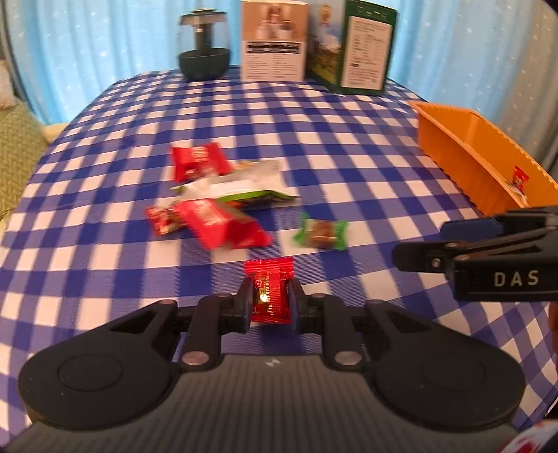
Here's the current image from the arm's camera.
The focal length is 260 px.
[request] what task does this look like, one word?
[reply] Sorting
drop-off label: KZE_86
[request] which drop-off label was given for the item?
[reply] The drop-off label is KZE_86.
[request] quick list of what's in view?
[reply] There's a checkered tablecloth, a few red, white and green wrapped items, an orange-brown open box, a dark-topped jar, two upright packages or books at the back, curtains and a black gripper.
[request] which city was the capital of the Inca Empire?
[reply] Cusco
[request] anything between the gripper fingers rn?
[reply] Yes, a small red wrapped item is between the fingertips.
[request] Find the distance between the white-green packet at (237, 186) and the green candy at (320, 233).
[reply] 8 centimeters.
